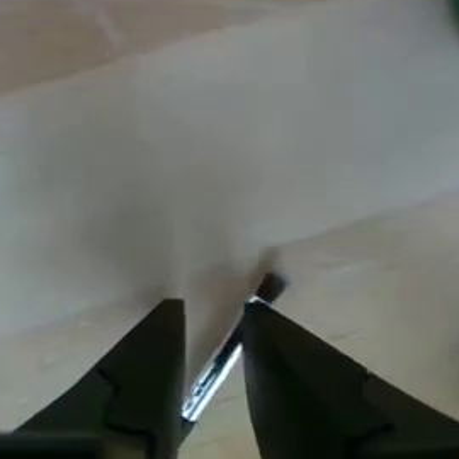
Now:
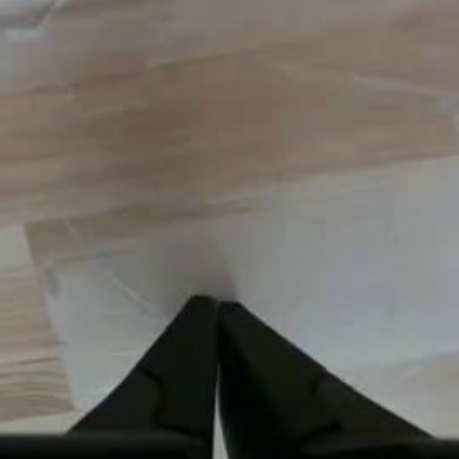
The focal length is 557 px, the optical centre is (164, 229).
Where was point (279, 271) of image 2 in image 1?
out of view
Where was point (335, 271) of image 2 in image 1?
[29, 208]
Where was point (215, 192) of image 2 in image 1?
out of view
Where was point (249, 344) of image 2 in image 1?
on the gripper
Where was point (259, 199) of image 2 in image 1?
out of view
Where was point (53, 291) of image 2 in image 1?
out of view
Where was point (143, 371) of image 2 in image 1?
on the gripper
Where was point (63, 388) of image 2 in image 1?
out of view
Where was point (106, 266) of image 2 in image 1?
out of view
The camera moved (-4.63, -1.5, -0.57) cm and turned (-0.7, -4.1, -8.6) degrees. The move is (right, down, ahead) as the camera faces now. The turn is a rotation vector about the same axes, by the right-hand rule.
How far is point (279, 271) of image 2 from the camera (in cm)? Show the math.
Same point in image 1: out of view, so can't triangulate
Depth: about 10.0 cm
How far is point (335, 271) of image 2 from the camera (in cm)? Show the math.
Same point in image 1: (29, 208)
Lens distortion: small
Corrected for the turn = (29, 208) rotated by (0.7, 4.1, 8.6) degrees = (75, 185)
Parallax in x = 75 - 335 = -260 px
Pixels from centre = 75 - 164 = -89 px
Depth = (focal length * move right - pixels from centre * move ahead) / parallax = (557 * (-4.63) - (-89) * (-0.57)) / (-260) = (-2578.91 - 50.73) / (-260) = -2629.64 / (-260) = 10.1 cm
